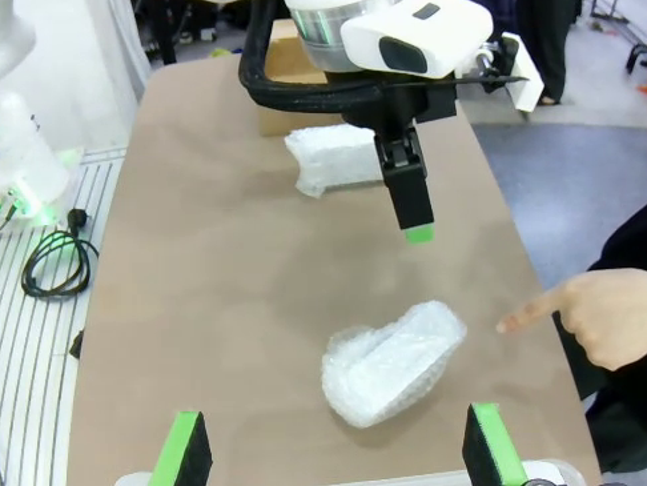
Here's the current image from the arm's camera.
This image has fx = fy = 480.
What's the camera's distance to the point at (633,0) in centimeters? Approx. 347.2 cm
distance camera the point at (501,69)
Report lengths in centimeters. Approx. 30.3 cm
Can you tell how far the point at (497,334) is from the camera in centimeters? Approx. 54.9 cm
What is the depth value of the point at (49,266) in centimeters? Approx. 81.5 cm
Tell me the distance between the camera and the point at (308,240). Report lengths in centimeters. Approx. 65.3 cm
